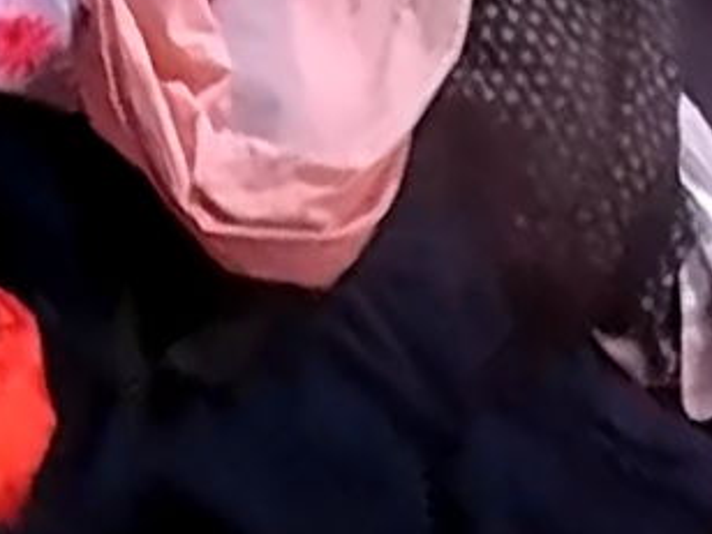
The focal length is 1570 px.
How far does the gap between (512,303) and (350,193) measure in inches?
4.30

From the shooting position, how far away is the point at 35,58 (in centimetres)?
80.3

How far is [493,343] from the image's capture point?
0.783m

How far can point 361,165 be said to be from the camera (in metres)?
0.725

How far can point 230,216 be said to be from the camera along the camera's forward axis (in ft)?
2.370

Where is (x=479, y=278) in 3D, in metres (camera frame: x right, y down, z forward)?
(0.061, 0.006, 0.777)

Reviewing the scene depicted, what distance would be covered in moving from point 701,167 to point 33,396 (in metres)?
0.366

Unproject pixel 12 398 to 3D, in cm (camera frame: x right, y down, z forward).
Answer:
(-16.2, 6.2, 74.4)

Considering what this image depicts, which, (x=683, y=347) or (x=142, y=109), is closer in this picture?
(x=142, y=109)

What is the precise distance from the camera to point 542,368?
803mm

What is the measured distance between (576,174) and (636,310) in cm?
8.9

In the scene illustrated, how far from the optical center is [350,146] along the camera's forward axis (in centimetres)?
73.6

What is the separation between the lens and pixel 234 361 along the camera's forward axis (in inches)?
30.54

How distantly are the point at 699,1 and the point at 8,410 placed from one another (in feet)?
1.441

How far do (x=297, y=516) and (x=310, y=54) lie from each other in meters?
0.244

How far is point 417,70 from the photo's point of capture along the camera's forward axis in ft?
2.582

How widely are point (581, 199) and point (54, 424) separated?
28.0cm

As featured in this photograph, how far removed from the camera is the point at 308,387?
30.39 inches

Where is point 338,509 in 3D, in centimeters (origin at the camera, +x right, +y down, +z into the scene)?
(-0.8, 11.8, 77.1)
